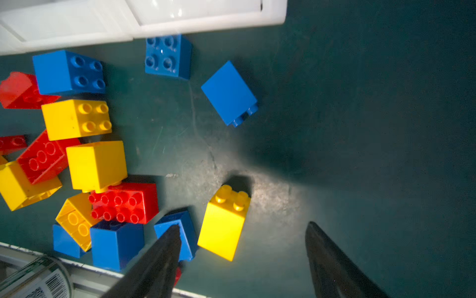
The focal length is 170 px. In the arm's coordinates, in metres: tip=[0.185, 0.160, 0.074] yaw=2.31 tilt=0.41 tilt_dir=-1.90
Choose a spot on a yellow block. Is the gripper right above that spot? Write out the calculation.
Yellow block: pixel (227, 207)
Going straight down, the gripper lands at: (251, 186)
Gap right in the image ≈ -0.016 m
Gap up in the image ≈ -0.007 m
Image right, in the arm's axes = (cos(yaw), sin(yaw)) = (cos(2.31), sin(2.31)) = (-0.674, 0.739)
Image up, in the arm's axes = (-sin(yaw), cos(yaw)) = (-0.739, -0.674)
Move = gap right × image right + gap up × image up = -0.016 × (-0.674, 0.739) + (-0.007) × (-0.739, -0.674) = (0.016, -0.007) m
New position = tip + move = (0.185, 0.160) + (0.016, -0.007) = (0.201, 0.153) m
Distance to move = √(0.016² + (-0.007)²) = 0.017 m
Lined up (within 0.02 m)? 0.017 < 0.02, so yes
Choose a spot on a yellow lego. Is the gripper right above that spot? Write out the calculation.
Yellow lego: pixel (75, 118)
Going straight down, the gripper lands at: (251, 186)
Gap right in the image ≈ -0.156 m
Gap up in the image ≈ 0.060 m
Image right, in the arm's axes = (cos(yaw), sin(yaw)) = (cos(2.31), sin(2.31)) = (-0.674, 0.739)
Image up, in the arm's axes = (-sin(yaw), cos(yaw)) = (-0.739, -0.674)
Move = gap right × image right + gap up × image up = -0.156 × (-0.674, 0.739) + 0.060 × (-0.739, -0.674) = (0.061, -0.156) m
New position = tip + move = (0.185, 0.160) + (0.061, -0.156) = (0.246, 0.004) m
Distance to move = √(0.061² + (-0.156)²) = 0.168 m
Lined up (within 0.02 m)? 0.168 ≥ 0.02, so no
